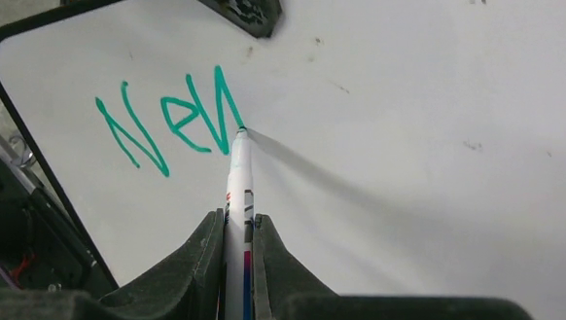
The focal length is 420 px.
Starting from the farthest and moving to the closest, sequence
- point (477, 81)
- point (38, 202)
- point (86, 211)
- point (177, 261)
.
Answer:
point (38, 202)
point (86, 211)
point (477, 81)
point (177, 261)

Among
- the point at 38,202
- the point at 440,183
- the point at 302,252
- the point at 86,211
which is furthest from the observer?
the point at 38,202

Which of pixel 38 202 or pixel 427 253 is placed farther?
pixel 38 202

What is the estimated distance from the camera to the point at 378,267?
7.98 inches

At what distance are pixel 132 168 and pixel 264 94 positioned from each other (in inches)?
3.34

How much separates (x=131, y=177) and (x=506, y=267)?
0.182 meters

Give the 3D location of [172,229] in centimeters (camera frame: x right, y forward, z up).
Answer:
(-6.1, 22.8, -3.8)

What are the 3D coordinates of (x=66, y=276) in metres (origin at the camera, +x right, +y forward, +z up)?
(-0.213, 0.398, -0.115)

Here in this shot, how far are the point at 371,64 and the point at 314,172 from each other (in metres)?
0.054

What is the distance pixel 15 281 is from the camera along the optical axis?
0.418 metres

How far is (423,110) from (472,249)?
68 millimetres

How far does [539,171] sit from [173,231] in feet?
0.567

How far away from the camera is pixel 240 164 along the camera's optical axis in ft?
0.539

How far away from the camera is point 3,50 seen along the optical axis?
0.194 m

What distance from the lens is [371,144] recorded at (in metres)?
0.176

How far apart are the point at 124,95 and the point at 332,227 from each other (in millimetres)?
114

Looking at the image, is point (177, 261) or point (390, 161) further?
point (390, 161)

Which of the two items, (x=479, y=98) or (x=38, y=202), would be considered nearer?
(x=479, y=98)

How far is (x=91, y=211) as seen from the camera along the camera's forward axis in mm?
237

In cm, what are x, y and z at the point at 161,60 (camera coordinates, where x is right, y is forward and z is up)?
(-5.2, 17.8, 4.2)

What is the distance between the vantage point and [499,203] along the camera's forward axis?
175 millimetres

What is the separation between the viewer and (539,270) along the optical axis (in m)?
0.184

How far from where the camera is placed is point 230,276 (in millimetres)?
115
